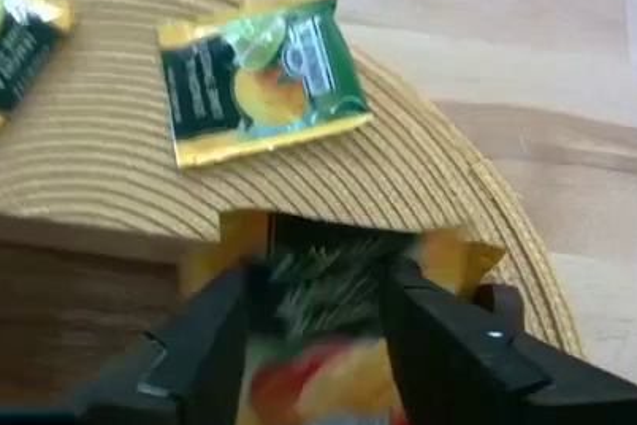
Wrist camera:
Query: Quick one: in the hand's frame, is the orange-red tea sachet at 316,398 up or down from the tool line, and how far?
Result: 3.5 centimeters down
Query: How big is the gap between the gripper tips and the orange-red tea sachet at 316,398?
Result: 3.6 centimeters
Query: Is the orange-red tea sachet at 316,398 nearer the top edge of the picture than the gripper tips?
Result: no
